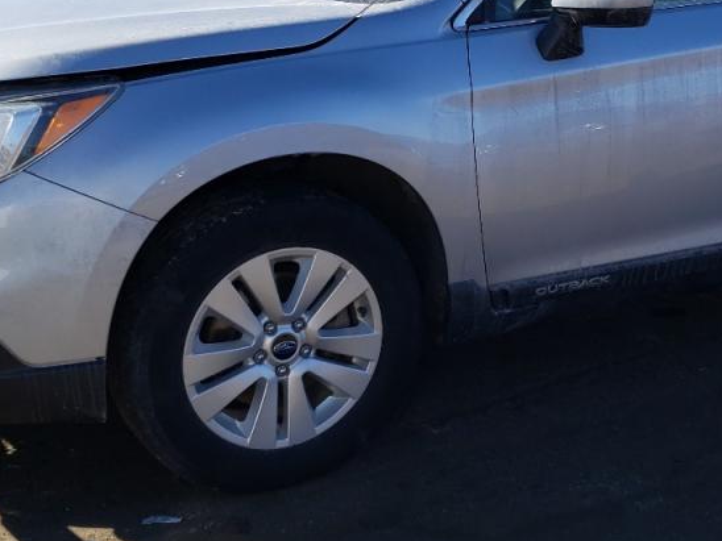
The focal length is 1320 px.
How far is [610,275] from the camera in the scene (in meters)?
4.03

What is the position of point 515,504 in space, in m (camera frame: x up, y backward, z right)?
(-0.65, -3.69, 0.43)

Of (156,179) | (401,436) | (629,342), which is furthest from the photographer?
(629,342)

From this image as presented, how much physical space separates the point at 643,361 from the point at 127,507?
6.28 feet

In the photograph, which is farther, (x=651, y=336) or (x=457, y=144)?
(x=651, y=336)

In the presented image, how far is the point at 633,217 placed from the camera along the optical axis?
3.98 metres

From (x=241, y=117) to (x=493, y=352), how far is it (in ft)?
5.59

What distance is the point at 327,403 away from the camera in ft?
12.1

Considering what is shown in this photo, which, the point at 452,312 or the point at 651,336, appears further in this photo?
the point at 651,336

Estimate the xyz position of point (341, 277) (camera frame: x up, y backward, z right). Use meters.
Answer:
(-0.02, -3.58, -0.05)

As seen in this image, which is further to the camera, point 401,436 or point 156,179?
point 401,436

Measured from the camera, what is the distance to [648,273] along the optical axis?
13.4 ft

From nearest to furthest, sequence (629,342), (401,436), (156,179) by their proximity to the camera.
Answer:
(156,179)
(401,436)
(629,342)

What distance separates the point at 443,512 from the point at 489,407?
698 mm

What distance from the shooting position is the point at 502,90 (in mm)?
3696

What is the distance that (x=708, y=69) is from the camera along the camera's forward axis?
399 cm

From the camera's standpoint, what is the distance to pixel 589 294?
4.03 metres

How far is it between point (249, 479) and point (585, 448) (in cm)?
104

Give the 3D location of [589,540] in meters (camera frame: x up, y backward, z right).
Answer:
(-0.71, -3.51, 0.61)

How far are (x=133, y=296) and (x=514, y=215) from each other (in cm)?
111

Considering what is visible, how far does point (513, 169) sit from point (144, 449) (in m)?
1.35

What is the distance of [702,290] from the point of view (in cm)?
429

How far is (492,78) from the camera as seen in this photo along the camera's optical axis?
368 centimetres
